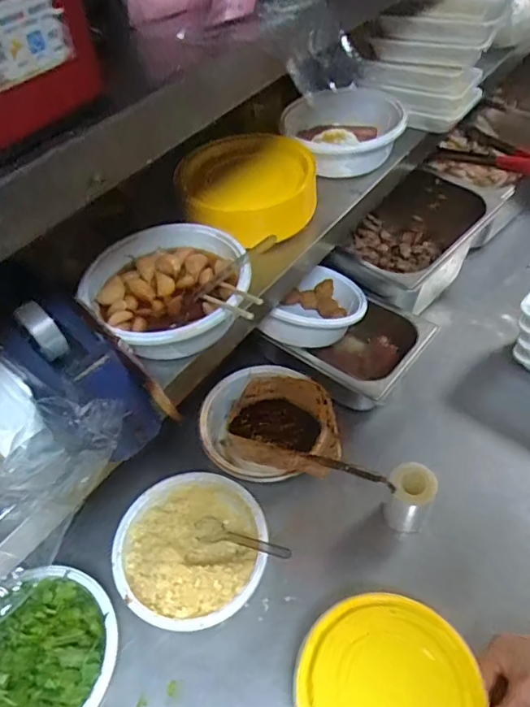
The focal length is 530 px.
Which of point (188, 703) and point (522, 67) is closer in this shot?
point (188, 703)

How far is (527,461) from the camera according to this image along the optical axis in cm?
70.1

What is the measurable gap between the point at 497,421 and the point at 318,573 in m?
0.380

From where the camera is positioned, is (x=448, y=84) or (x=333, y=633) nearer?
(x=333, y=633)

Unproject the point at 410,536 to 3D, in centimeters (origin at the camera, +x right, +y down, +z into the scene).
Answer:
(18.2, 23.0, 66.3)

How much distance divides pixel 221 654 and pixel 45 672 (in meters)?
0.177

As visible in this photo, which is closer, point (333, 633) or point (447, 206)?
point (333, 633)

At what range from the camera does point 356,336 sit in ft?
2.645

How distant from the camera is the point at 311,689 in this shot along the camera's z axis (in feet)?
1.607

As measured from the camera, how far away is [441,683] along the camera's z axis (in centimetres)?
48.8

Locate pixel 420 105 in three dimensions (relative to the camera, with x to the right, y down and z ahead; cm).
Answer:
(21.6, -34.4, 73.3)

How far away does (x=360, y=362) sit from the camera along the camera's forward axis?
827 mm

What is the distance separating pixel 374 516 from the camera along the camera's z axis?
0.674 m

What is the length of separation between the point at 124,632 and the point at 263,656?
0.507 feet

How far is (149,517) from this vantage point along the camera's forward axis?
2.061 feet

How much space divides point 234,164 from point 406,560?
531mm

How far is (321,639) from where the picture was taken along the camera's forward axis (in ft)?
1.690

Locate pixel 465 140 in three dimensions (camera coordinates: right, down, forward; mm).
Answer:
(362, -386, 957)

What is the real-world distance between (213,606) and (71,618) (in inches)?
6.10

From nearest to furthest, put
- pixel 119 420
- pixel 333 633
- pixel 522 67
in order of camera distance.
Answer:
pixel 119 420
pixel 333 633
pixel 522 67

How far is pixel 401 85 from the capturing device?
715 mm

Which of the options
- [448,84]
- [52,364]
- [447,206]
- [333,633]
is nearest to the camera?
[52,364]

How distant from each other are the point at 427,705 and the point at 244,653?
193 millimetres
